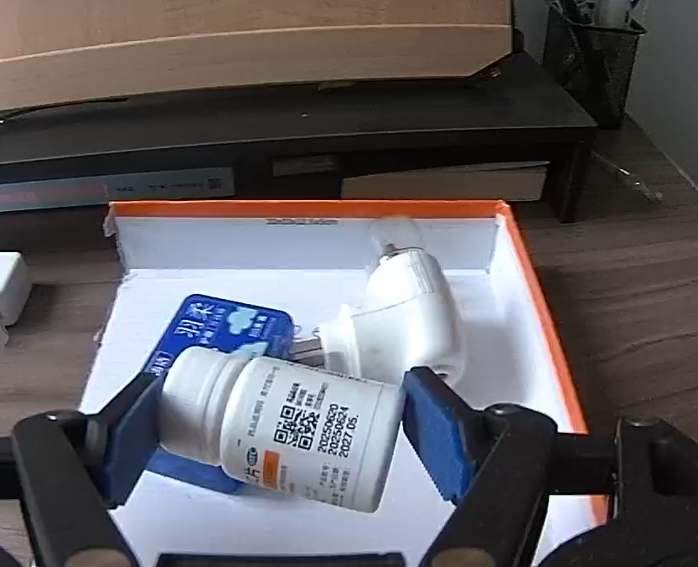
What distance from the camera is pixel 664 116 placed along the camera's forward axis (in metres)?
0.64

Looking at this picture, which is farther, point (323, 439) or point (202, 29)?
point (202, 29)

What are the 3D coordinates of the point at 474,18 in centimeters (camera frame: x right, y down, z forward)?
(8.9, -17.7, 39.2)

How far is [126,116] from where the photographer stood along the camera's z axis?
370mm

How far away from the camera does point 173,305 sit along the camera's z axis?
35.0cm

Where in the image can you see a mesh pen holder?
(596, 59)

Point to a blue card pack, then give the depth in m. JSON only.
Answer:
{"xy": [230, 331], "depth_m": 0.292}

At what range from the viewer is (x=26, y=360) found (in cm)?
31.5

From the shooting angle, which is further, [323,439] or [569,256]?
[569,256]

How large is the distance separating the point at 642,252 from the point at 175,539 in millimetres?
342

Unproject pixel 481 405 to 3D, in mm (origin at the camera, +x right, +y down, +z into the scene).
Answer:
(66, 61, 302)

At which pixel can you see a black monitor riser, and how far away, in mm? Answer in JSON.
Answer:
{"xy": [226, 142], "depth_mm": 348}

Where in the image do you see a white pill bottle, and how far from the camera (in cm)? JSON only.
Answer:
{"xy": [290, 421], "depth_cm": 12.6}

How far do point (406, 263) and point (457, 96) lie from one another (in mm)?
154

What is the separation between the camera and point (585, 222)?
16.62 inches

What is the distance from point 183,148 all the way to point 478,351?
20.0cm

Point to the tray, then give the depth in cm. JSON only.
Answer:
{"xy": [540, 319], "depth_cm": 28.4}

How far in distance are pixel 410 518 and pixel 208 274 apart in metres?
0.19

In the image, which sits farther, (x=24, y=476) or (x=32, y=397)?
(x=32, y=397)

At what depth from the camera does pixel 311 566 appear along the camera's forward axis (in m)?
0.06

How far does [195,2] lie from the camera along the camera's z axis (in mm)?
362

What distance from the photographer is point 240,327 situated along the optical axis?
293mm
